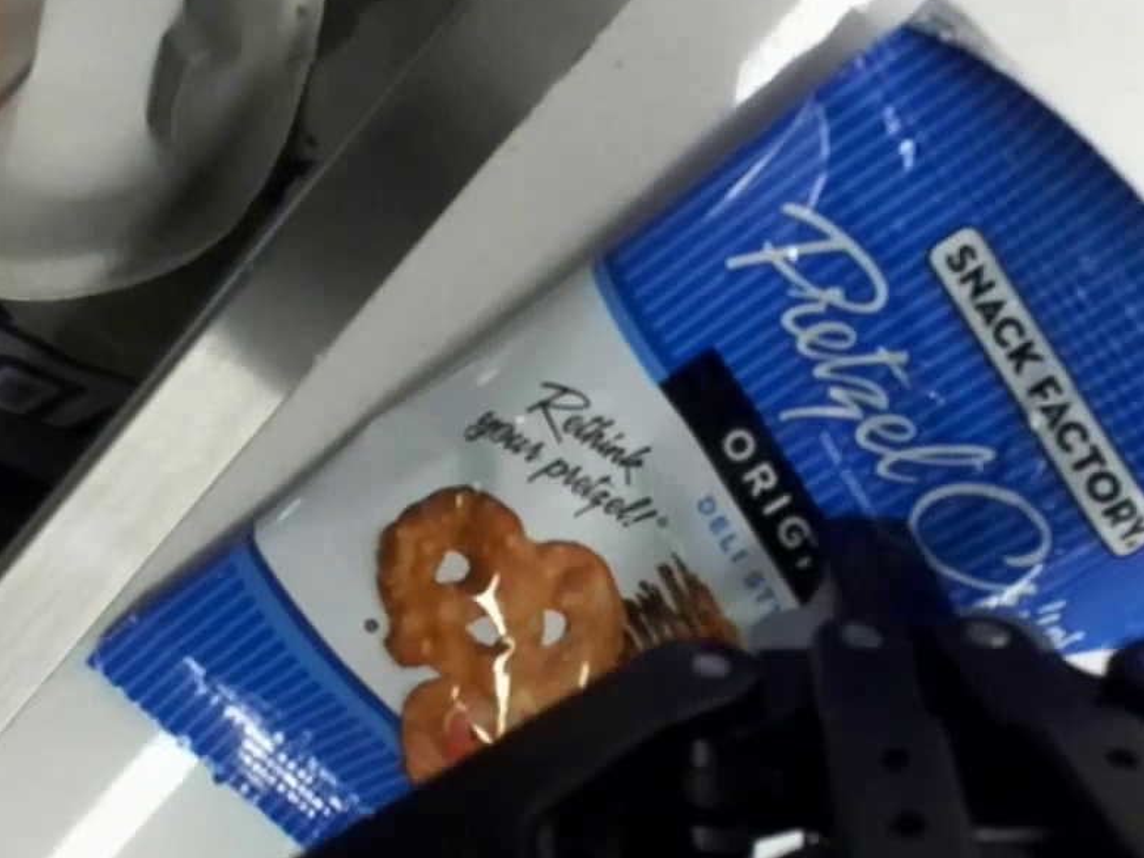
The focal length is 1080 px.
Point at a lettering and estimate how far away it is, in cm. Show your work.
Position in the image: (1044, 392)
Opposite edges: (945, 239), (1142, 546)
Size in pixels = sqrt((1142 - 945)^2 + (546 - 239)^2) = 365 px
Real size ≈ 5.6 cm
Depth = focal length * real size / size in pixels = 1080 * 5.6 / 365 = 16.6 cm
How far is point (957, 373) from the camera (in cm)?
16.3
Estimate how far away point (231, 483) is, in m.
0.184
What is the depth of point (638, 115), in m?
0.175
